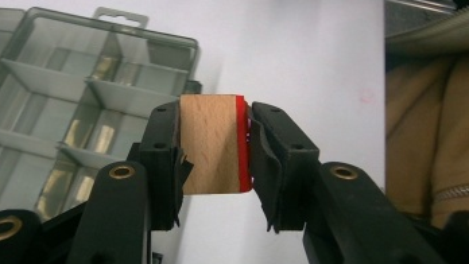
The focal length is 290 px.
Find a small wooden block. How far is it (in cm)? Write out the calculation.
Location: (213, 125)
Edge pixels: (212, 96), (217, 193)
Size in the image = √((217 − 212)² + (193 − 96)²) = 97 px
Real size ≈ 3.1 cm
Distance = focal length × real size ÷ size in the image = 290 × 3.1 ÷ 97 = 9.3 cm
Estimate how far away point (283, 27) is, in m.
0.264
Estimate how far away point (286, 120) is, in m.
0.089
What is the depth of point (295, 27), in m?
0.265
